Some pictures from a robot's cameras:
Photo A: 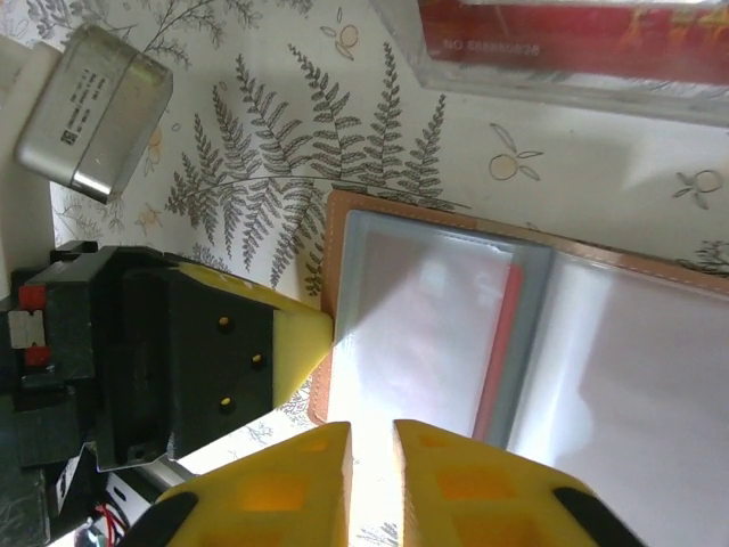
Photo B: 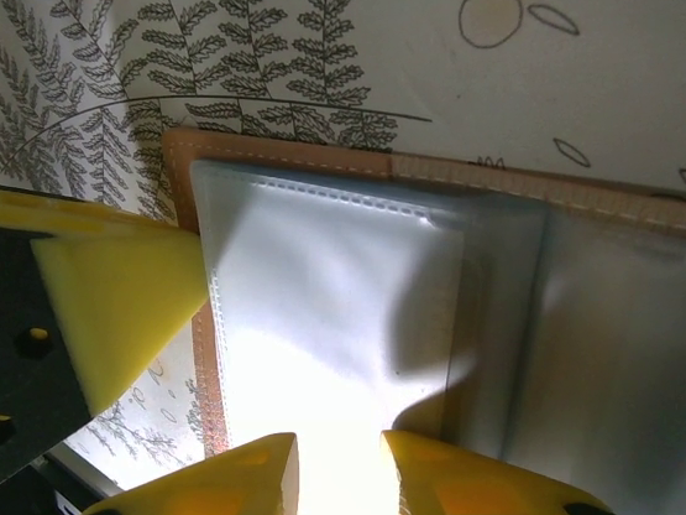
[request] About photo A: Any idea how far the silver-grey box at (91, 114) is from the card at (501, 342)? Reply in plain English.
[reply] roughly 13.0 centimetres
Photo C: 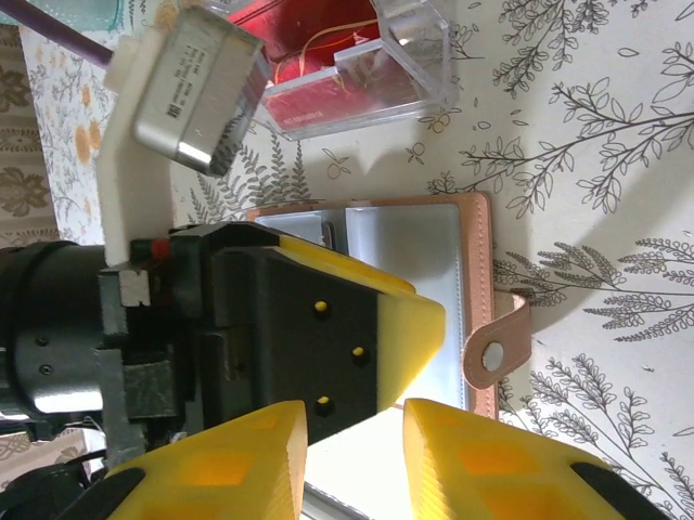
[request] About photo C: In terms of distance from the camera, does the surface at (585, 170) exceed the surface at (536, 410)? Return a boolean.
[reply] False
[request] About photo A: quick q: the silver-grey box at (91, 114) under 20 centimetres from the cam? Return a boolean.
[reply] True
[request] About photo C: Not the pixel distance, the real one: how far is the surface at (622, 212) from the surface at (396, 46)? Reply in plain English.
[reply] I get 9.6 centimetres.
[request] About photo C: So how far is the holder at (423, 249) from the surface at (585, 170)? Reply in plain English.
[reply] Somewhere around 6.8 centimetres.
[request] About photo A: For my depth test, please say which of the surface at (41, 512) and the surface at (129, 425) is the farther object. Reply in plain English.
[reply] The more distant is the surface at (129, 425).
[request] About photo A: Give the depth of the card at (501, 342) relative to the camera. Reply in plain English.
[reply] I'd estimate 13.4 centimetres.
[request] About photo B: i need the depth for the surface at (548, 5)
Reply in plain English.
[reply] Roughly 6.2 centimetres from the viewpoint.
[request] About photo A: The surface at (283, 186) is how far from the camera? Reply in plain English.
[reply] It's 18.7 centimetres away.
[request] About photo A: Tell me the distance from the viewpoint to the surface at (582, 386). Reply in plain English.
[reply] The camera is 12.7 centimetres from the surface at (582, 386).
